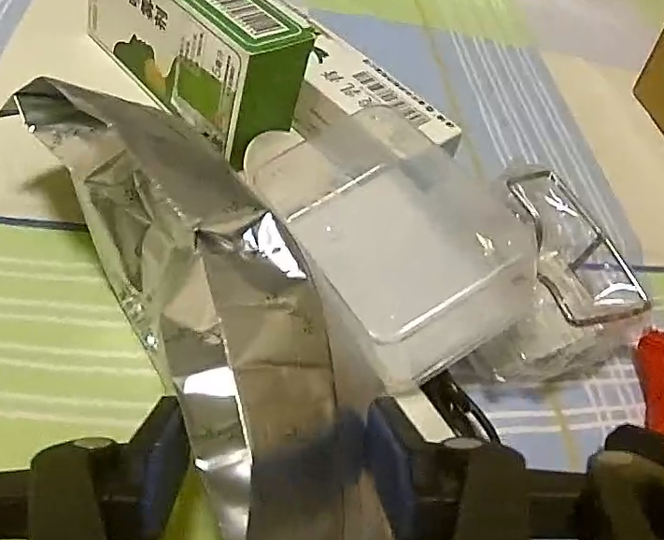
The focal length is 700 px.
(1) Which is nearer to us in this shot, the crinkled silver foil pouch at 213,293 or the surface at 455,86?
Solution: The crinkled silver foil pouch at 213,293.
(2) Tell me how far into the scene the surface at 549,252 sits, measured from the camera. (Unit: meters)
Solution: About 0.243 m.
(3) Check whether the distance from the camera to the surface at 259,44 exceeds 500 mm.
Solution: Nope.
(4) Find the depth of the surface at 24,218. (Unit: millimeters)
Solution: About 225 mm.
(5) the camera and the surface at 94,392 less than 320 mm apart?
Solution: Yep.
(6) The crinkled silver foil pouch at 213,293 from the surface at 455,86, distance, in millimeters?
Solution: About 242 mm.
